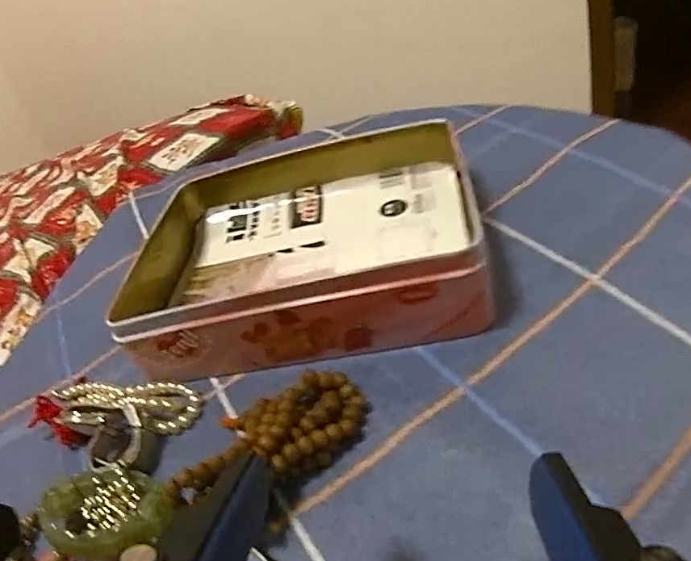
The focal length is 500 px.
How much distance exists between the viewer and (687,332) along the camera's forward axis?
0.185m

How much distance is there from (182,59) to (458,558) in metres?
1.767

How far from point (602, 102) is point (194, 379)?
1397 millimetres

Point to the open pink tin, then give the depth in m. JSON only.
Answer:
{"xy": [318, 316], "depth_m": 0.224}

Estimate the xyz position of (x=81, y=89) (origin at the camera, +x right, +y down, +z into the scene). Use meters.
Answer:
(-1.109, -0.818, 1.747)

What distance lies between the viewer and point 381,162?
33.6cm

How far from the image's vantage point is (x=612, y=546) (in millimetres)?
69

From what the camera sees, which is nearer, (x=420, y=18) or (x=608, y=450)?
(x=608, y=450)

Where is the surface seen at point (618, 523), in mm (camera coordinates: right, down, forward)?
(52, 46, 75)

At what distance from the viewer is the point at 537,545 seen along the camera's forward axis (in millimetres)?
143

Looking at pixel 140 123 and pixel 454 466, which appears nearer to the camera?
pixel 454 466

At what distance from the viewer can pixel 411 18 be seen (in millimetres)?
1257

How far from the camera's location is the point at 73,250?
441 millimetres

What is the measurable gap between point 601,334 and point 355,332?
11.4cm

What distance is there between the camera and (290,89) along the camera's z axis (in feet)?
5.034

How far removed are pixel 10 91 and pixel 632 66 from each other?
274.9 centimetres

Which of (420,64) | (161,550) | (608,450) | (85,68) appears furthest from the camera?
(85,68)

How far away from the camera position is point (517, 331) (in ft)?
0.720
